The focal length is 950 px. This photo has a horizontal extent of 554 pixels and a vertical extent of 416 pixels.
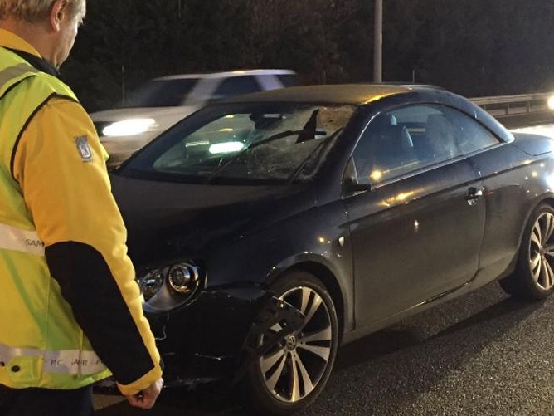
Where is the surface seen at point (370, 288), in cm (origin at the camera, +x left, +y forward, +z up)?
(-49, 501, -42)

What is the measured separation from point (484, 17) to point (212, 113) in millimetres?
39140

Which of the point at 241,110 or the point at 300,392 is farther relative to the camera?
the point at 241,110

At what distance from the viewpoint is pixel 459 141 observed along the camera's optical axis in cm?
605

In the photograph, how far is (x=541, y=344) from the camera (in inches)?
222

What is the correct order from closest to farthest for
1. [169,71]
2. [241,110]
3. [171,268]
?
[171,268], [241,110], [169,71]

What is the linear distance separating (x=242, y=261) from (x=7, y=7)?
2.34 m

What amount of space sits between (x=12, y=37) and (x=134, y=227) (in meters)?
2.41

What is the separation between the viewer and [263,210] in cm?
459

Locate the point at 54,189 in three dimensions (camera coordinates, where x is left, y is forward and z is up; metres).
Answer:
(0.45, 1.91, 0.04)

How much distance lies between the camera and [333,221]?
15.8 ft

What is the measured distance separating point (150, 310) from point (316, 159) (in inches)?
54.4

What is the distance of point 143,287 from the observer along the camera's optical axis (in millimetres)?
4224

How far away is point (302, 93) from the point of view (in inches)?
234

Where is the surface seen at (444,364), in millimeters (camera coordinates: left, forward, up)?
(-918, 5275, -862)

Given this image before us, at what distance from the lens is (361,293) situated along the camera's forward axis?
16.3 feet

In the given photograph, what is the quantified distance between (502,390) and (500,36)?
4053 centimetres

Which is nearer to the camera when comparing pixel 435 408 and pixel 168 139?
pixel 435 408

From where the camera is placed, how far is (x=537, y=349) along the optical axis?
5528 mm

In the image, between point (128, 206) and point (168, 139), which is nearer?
point (128, 206)

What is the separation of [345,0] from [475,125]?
31464 millimetres

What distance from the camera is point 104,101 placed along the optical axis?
28.0 metres

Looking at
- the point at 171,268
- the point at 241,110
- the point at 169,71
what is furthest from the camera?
the point at 169,71
